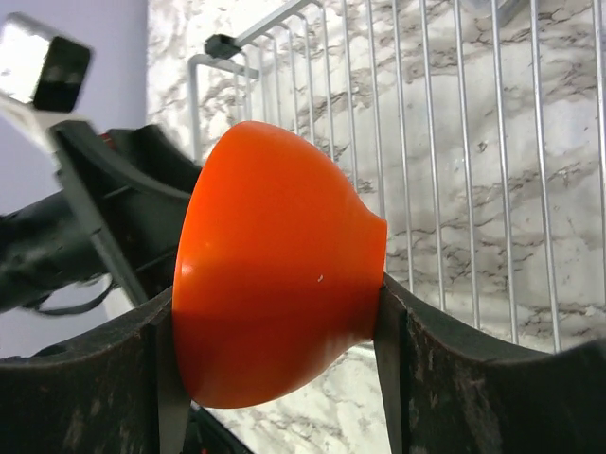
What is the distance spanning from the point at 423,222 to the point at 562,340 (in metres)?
0.131

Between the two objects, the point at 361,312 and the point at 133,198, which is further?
the point at 133,198

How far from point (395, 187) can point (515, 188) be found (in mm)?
101

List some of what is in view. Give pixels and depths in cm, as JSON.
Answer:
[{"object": "orange bowl", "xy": [275, 303], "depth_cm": 10.1}]

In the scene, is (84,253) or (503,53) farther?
(503,53)

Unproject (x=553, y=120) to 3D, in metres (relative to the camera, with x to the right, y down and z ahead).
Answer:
(0.168, -0.074, 0.249)

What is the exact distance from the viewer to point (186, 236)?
3.87 inches

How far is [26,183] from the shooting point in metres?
0.644

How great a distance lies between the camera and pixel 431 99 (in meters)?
0.307

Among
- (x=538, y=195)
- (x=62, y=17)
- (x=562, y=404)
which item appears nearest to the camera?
(x=562, y=404)

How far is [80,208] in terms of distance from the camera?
6.85 inches

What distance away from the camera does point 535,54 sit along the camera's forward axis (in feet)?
0.827

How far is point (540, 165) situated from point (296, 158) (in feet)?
0.713

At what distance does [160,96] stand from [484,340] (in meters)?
0.725

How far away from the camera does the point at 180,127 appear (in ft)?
2.050

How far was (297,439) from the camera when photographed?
449 mm

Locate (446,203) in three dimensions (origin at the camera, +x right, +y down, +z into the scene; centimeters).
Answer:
(11.6, -2.1, 30.5)

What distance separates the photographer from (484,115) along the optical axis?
0.280 metres
